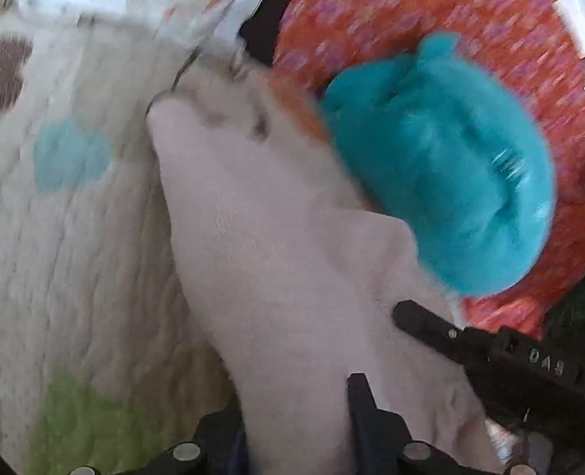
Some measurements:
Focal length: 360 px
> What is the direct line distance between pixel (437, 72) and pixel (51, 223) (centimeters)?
about 37.4cm
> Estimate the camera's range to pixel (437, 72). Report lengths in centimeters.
about 33.3cm
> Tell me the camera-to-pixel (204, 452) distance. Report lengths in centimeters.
about 7.4cm
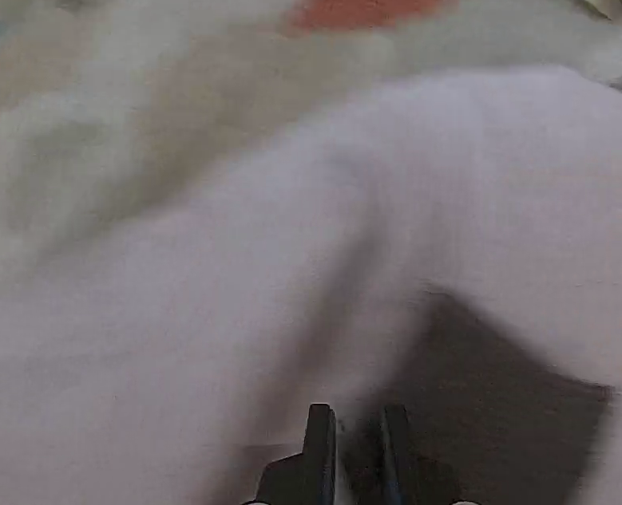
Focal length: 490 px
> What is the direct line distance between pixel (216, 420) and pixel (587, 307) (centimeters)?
about 11.9cm
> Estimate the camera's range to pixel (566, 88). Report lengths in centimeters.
about 17.2cm
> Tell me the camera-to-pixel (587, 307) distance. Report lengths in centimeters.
about 13.3cm
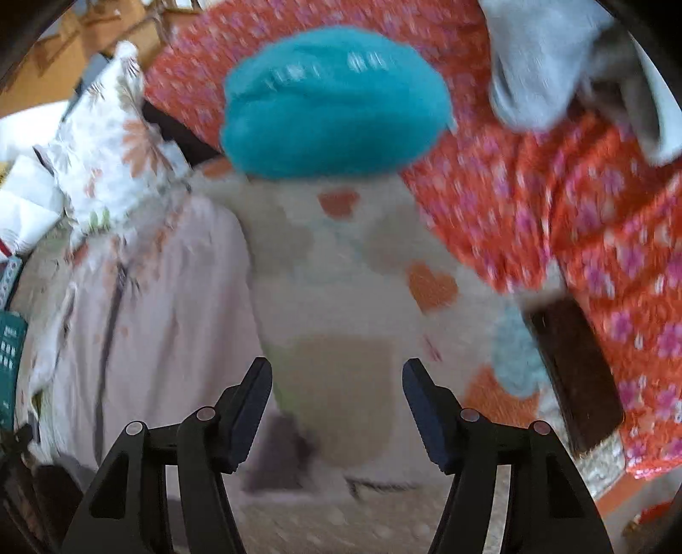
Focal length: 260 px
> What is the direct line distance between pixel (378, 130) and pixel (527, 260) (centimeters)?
about 24.1cm
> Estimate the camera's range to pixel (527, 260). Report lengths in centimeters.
about 22.3cm
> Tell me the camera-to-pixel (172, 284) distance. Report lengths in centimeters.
about 27.0cm
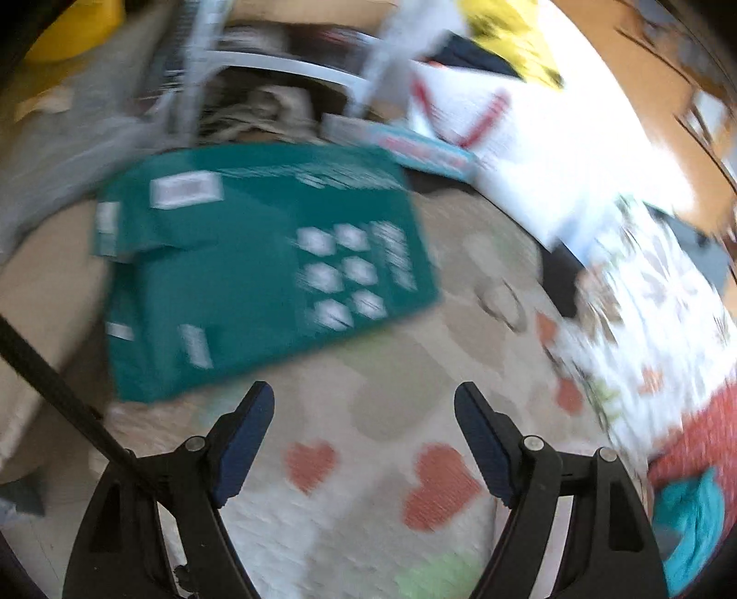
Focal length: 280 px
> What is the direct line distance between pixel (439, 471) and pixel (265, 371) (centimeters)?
about 18.5cm
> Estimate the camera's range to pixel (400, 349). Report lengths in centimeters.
about 29.4cm
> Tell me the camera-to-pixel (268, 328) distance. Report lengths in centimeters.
about 21.3cm
